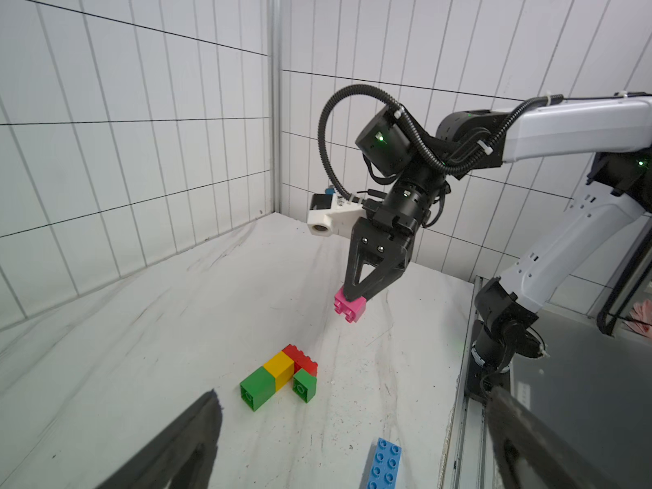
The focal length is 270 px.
Along the optical axis, the spot at 440,61 is offset behind the spot at 122,458 by 27.7 centimetres.
Along the optical axis, the spot at 470,267 is offset behind the red brick at 300,357 by 30.4 centimetres.
In camera coordinates, the spot at 82,381 has a depth of 41.5 centimetres.
The camera depth at the spot at 406,390 is 44.2 centimetres.
The 3D distance between the spot at 579,21 and the red brick at 300,357 comes to 75.6 centimetres.
